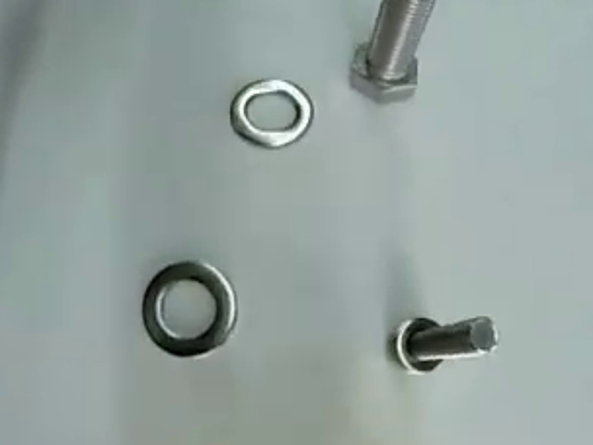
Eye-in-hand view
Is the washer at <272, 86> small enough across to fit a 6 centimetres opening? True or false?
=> true
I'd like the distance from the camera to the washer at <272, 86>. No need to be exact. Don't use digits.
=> seventeen centimetres
